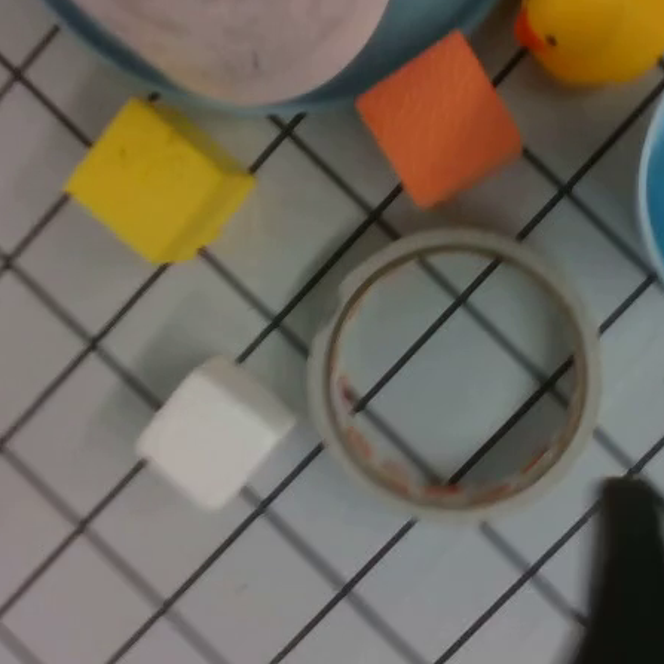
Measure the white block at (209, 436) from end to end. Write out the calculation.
Actual span ≈ 4.1 cm
Opposite edges: (172, 481), (255, 382)
Span in the image = sqrt((255 - 172)^2 + (481 - 382)^2) = 129 px
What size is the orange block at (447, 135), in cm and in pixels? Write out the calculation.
Actual span ≈ 4.0 cm
Opposite edges: (406, 66), (475, 180)
Span in the image = sqrt((475 - 406)^2 + (180 - 66)^2) = 133 px
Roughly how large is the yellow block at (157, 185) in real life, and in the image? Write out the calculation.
Actual span ≈ 4.3 cm
Opposite edges: (117, 234), (202, 132)
Span in the image = sqrt((202 - 117)^2 + (234 - 132)^2) = 133 px
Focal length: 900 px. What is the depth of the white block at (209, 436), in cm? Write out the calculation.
Distance = focal length * actual span / span in the image = 900 * 4.1 / 129 = 28.6 cm
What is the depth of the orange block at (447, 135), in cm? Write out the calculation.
Distance = focal length * actual span / span in the image = 900 * 4.0 / 133 = 27.1 cm
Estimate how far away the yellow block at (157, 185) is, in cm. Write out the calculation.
Distance = focal length * actual span / span in the image = 900 * 4.3 / 133 = 29.1 cm
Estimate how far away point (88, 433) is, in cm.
30.5
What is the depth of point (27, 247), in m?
0.304
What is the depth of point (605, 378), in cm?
29.8
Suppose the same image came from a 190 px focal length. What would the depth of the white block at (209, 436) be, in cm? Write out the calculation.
Distance = focal length * actual span / span in the image = 190 * 4.1 / 129 = 6.0 cm
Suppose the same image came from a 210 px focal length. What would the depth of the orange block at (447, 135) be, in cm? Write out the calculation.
Distance = focal length * actual span / span in the image = 210 * 4.0 / 133 = 6.3 cm
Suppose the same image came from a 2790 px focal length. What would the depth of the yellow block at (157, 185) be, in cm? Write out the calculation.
Distance = focal length * actual span / span in the image = 2790 * 4.3 / 133 = 90.2 cm
